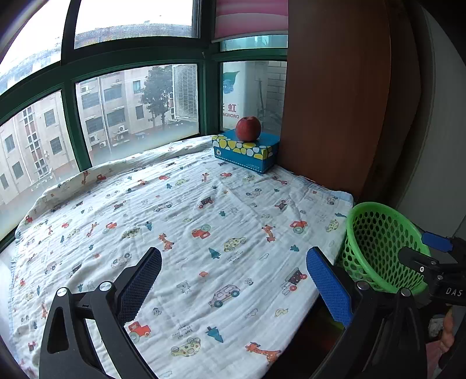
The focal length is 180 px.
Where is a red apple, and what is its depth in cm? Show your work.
Position in the image: (248, 128)
Endpoints: (235, 129), (261, 129)
Size in the image = 261 − 235 = 26 px
Physical size ≈ 8.4 cm
Depth = focal length × physical size ÷ size in the image = 180 × 8.4 ÷ 26 = 58.2 cm
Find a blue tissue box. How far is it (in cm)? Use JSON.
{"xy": [258, 155], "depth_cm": 53.4}
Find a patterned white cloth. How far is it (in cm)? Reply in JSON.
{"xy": [233, 233], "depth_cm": 37.4}
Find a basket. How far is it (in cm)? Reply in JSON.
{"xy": [377, 231], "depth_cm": 37.6}
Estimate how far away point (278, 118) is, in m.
1.16
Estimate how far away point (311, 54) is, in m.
0.33
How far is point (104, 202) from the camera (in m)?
0.45
